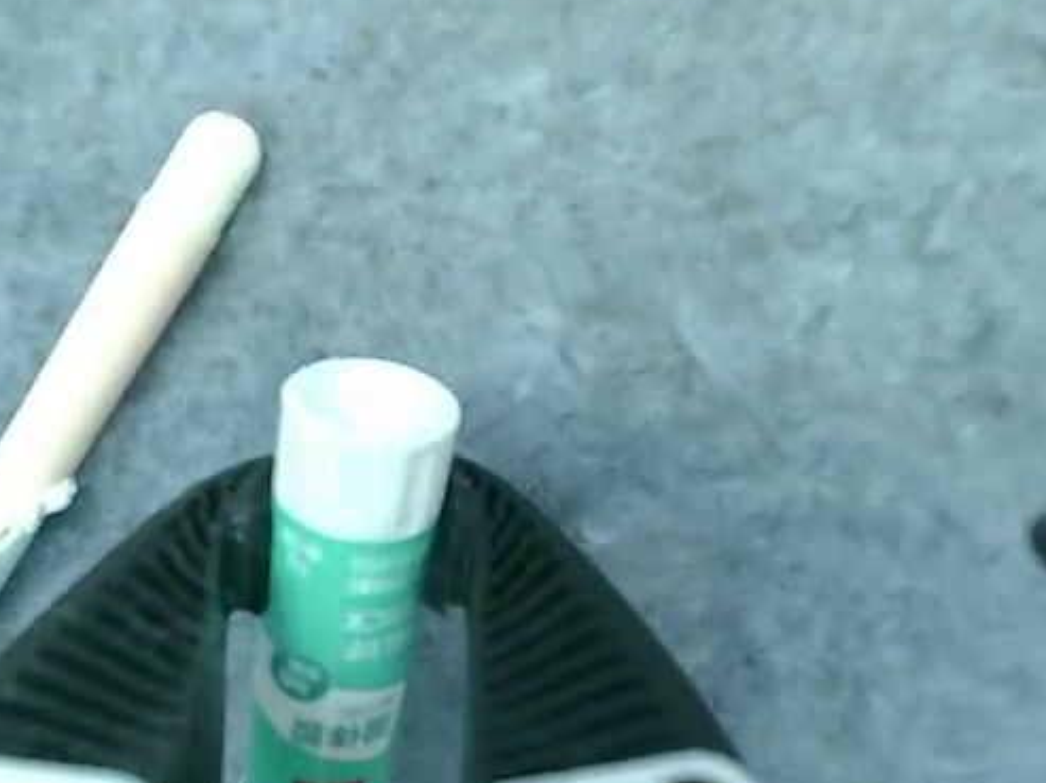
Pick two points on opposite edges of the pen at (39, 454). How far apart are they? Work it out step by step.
Actual span ~ 1.2 cm
Edge pixels: (2, 433), (72, 474)
Span in pixels = sqrt((72 - 2)**2 + (474 - 433)**2) = 81 px
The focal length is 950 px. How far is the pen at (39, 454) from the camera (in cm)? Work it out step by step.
Depth = focal length * actual span / span in pixels = 950 * 1.2 / 81 = 14.1 cm
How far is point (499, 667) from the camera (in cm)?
9.0
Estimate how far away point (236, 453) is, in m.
0.152
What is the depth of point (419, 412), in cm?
11.2
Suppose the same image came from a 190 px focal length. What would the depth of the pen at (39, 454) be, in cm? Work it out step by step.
Depth = focal length * actual span / span in pixels = 190 * 1.2 / 81 = 2.8 cm
